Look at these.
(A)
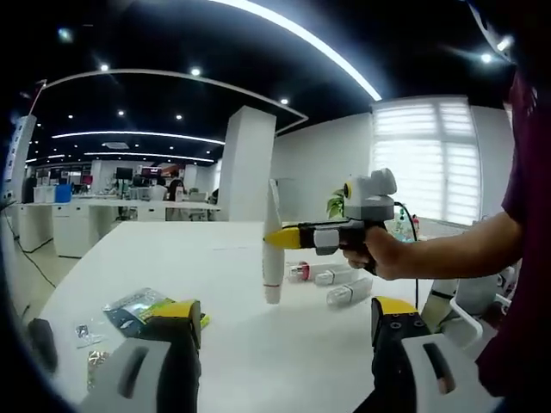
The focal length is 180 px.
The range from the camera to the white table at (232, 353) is 0.163m.
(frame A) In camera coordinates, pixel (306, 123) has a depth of 3.446m.
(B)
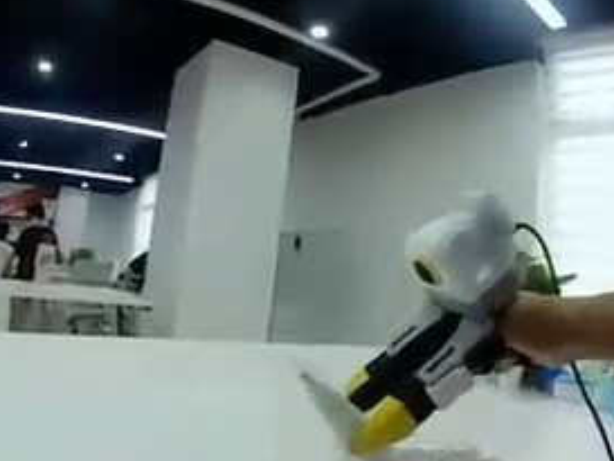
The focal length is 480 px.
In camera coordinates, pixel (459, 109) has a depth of 3.131m.
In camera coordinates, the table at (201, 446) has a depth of 0.450m.
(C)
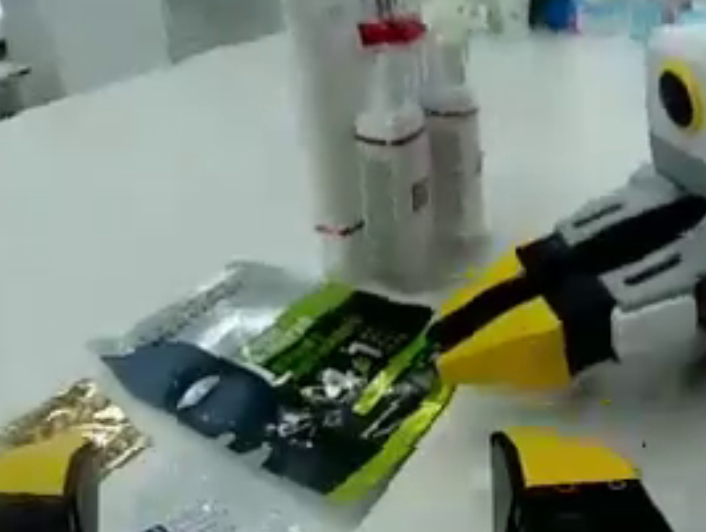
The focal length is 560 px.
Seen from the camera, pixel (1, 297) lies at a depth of 0.313m.
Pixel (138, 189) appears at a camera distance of 0.460m.
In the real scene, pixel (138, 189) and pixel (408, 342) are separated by 0.310m, point to point.
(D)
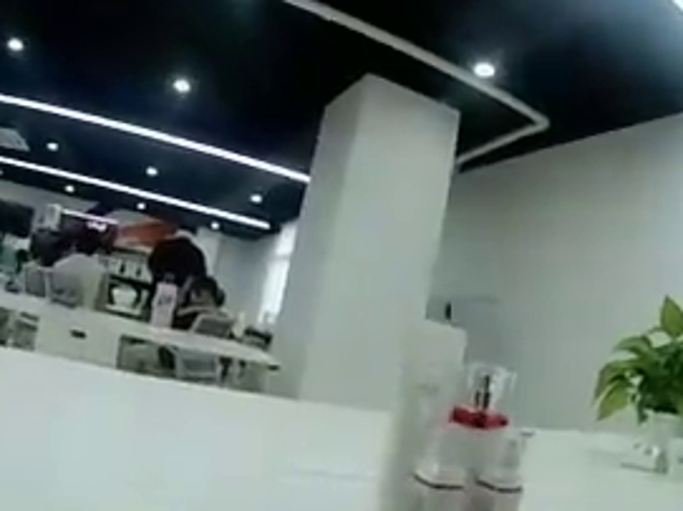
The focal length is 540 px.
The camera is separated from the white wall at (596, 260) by 2.888m.
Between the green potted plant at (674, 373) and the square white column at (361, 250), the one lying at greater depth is the square white column.
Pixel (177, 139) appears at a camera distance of 4.873m.
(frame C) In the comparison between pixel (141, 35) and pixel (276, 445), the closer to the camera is pixel (276, 445).
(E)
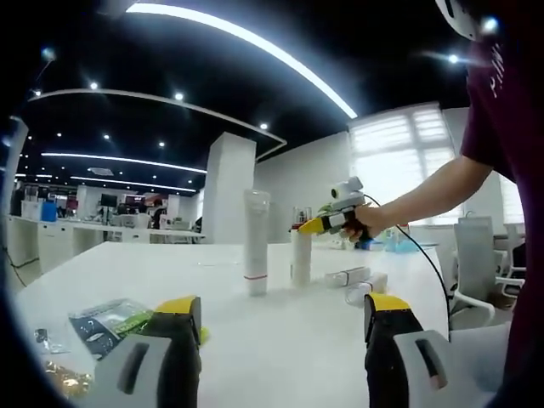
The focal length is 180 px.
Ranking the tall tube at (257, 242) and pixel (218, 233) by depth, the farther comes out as pixel (218, 233).
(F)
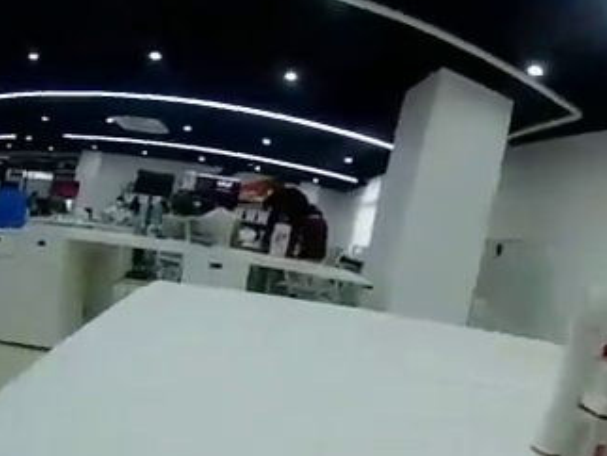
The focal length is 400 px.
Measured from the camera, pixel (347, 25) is 3.117m away.
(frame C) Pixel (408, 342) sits 0.256m from the camera.
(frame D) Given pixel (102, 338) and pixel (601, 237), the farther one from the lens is pixel (601, 237).
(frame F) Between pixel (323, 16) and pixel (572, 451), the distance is 3.482m.
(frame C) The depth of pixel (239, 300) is 0.298m.
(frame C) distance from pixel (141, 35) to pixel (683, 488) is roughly 2.865m
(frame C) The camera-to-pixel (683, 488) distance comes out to 0.164m.
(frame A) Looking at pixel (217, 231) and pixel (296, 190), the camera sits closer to pixel (217, 231).
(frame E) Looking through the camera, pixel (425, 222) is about 1.771m away.
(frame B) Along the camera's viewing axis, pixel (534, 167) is 2.623m out.
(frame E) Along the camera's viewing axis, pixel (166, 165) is 4.238m out.
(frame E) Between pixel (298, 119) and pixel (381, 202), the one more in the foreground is pixel (381, 202).
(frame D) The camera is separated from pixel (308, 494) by 0.490m.
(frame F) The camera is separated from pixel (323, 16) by 3.065m.
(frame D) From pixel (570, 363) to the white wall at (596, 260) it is 0.625m.
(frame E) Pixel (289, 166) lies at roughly 3.585m from the camera.
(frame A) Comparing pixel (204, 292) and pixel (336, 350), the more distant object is pixel (204, 292).
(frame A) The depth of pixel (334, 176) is 2.929m.
